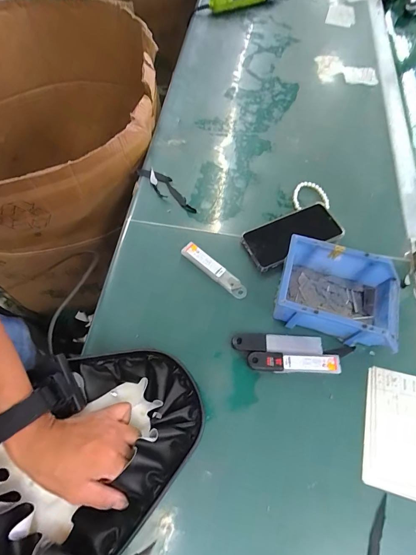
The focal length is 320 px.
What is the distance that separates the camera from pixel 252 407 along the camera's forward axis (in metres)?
0.44

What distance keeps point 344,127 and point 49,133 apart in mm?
936

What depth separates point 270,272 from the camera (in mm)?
528

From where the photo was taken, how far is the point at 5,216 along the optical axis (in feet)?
1.95

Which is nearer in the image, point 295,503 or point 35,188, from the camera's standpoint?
point 295,503

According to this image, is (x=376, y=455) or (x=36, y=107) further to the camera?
(x=36, y=107)

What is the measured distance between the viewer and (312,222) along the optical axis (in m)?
0.56

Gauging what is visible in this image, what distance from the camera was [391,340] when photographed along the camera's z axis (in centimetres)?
43.9

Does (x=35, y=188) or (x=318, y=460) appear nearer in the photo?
(x=318, y=460)

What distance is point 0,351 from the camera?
30.1cm

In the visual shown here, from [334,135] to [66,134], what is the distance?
0.88 meters

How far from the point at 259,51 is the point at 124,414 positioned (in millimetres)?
850

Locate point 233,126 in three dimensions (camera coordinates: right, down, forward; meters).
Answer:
(0.054, -0.320, 0.679)

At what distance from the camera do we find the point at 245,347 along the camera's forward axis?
46.6 cm

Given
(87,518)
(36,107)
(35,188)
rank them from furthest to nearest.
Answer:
1. (36,107)
2. (35,188)
3. (87,518)

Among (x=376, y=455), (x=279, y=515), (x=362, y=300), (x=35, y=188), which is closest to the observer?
(x=279, y=515)

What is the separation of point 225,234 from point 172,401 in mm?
294

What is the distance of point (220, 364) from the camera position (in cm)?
46.6

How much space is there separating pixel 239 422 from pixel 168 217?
1.150 feet

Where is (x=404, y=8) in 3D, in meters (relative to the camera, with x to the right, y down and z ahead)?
(0.507, -0.697, 0.846)

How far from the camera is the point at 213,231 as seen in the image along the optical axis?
0.56 m

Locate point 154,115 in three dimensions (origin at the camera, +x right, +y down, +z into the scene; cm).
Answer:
(-11.3, -34.0, 66.1)

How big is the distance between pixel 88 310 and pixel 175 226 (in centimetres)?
75.9
